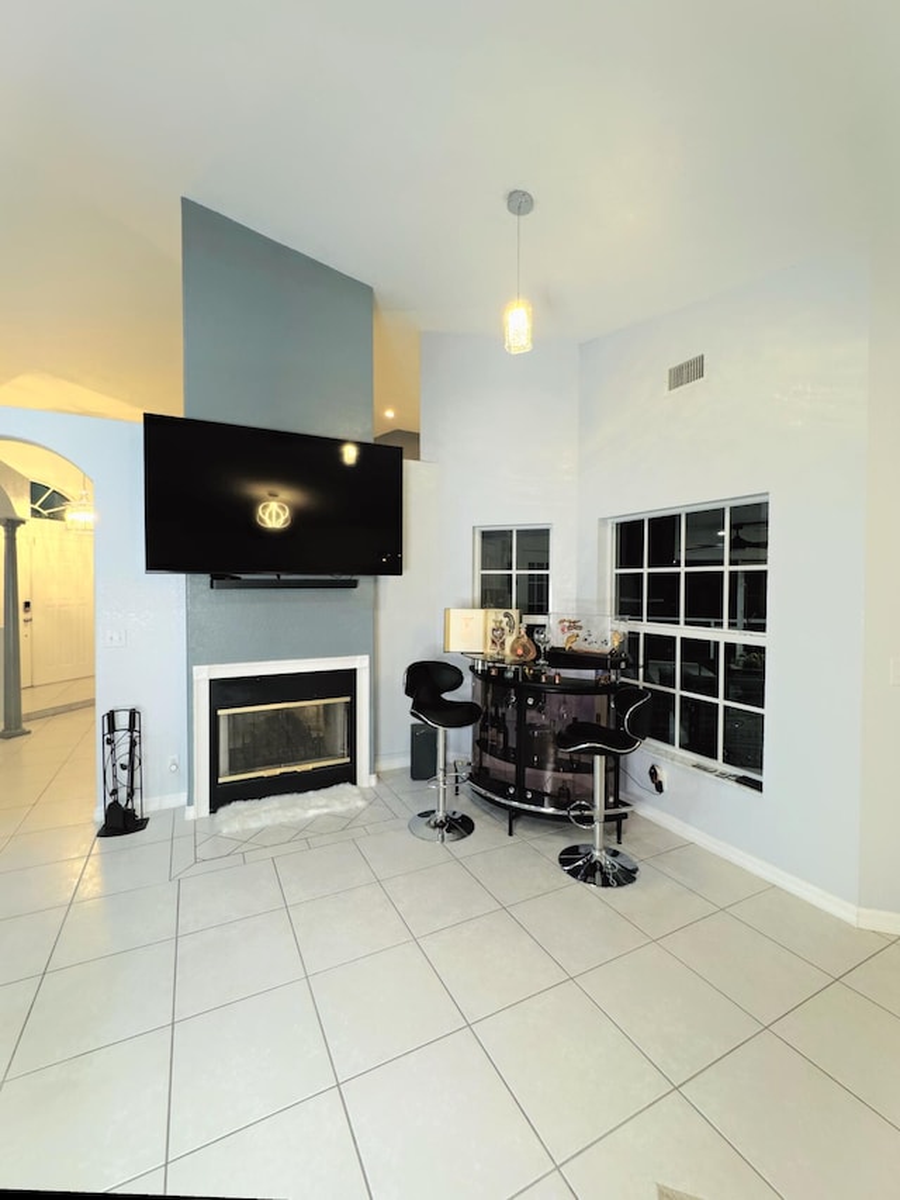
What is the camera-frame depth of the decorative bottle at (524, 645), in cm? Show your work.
Edge pixels: (522, 627), (522, 664)
Actual size parallel to the image plane ≈ 25.1 cm
Apparent size = 664 − 627 = 37 px
Focal length ≈ 510 px
Distance from the camera = focal length × actual size ÷ apparent size = 510 × 25.1 ÷ 37 = 346.0 cm
